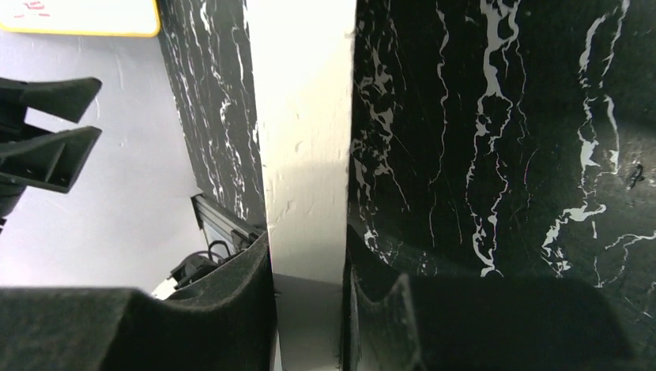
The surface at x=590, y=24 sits 7 inches from the camera.
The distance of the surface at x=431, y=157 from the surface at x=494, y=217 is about 3 inches.
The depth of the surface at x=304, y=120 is 3 inches.
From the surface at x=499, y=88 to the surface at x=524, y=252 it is 5 inches.
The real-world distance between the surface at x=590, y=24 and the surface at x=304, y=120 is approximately 7 inches.
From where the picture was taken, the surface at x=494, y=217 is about 10 inches away.
